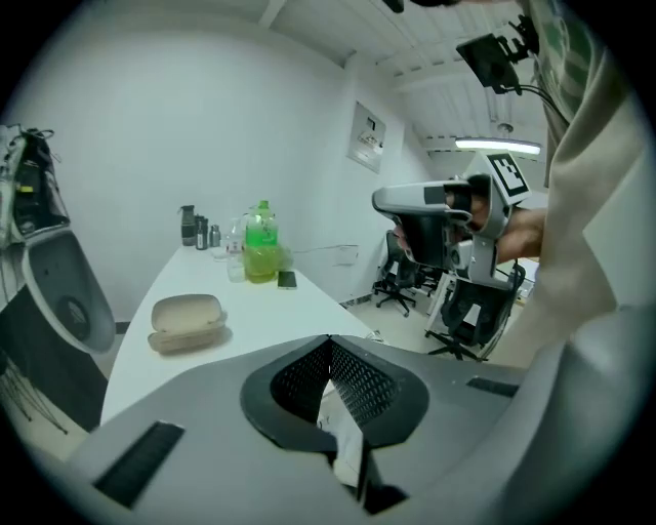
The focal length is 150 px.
Prompt: how much further is the point at (311, 235) than the case at (187, 320) from the cam
[feet]
Response: Depth difference is 3.9ft.

Prompt: The point at (258, 151) is how far from the camera, in feet?
Response: Maybe 3.2ft.

Prompt: Q: distance between the case at (187, 320) and the point at (420, 135), in feet?
Response: Around 12.7ft, point to point.

